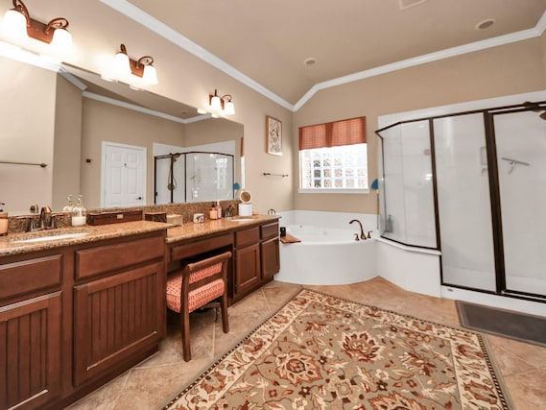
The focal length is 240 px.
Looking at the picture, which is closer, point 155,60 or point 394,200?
point 155,60

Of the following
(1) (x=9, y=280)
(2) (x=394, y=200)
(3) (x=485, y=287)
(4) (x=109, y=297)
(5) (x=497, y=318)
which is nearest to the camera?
(1) (x=9, y=280)

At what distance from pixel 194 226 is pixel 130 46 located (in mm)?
1646

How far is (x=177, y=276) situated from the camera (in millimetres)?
1820

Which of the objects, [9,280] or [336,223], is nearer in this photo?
[9,280]

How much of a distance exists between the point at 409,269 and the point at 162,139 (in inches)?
118

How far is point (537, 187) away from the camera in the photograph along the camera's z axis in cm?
272

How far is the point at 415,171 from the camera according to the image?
3.11 meters

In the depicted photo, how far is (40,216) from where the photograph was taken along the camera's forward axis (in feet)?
4.78

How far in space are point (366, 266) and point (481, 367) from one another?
5.02ft

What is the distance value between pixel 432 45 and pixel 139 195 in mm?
3818

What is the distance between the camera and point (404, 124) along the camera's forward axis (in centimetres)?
312

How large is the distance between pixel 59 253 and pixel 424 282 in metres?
3.17

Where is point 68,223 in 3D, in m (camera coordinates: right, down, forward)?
(-1.43, 0.13, 1.59)

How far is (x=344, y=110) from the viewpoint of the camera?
12.6ft

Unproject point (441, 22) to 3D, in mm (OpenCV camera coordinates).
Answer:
(1835, -1987, 2629)

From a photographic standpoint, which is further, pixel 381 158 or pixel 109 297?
pixel 381 158

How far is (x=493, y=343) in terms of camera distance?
1.80 m

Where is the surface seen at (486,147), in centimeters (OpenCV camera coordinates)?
(234, -63, 266)

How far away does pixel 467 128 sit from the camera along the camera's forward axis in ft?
9.87

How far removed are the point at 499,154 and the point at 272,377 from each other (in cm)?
336

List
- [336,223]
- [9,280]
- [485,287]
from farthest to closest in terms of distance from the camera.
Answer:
[336,223] > [485,287] > [9,280]

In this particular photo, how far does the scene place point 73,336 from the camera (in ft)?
3.80
